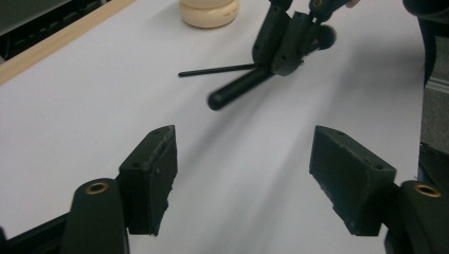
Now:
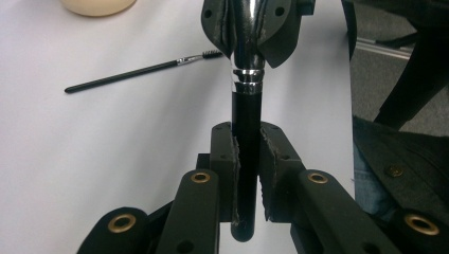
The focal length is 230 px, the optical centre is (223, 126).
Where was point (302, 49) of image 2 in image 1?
[375, 69]
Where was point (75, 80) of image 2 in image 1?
[185, 69]
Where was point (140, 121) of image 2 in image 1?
hidden
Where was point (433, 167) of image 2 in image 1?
out of view
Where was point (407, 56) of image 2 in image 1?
out of view
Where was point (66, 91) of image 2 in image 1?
[179, 75]
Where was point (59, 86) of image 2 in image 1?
[173, 71]
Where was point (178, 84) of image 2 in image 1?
hidden
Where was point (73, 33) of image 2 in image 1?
[187, 38]
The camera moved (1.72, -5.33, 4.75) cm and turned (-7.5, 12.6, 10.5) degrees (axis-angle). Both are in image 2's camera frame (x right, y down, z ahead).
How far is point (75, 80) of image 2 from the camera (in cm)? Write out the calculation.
Match in image 1: (185, 69)
Lens distortion: small
Corrected for the turn = (185, 69) rotated by (7.5, -12.6, -10.5) degrees = (113, 44)
Disparity in x = 113 - 75 = 38 px
Pixels from centre = 113 - 223 = -110 px
Depth = (focal length · move right - pixels from centre · move ahead) / disparity = (230 · 1.72 - (-110) · 4.75) / 38 = (395.6 - (-522.5)) / 38 = 918.1 / 38 = 24.2 cm
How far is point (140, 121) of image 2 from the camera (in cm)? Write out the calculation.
Match in image 1: hidden, so can't triangulate
Estimated depth ≈ 21.4 cm
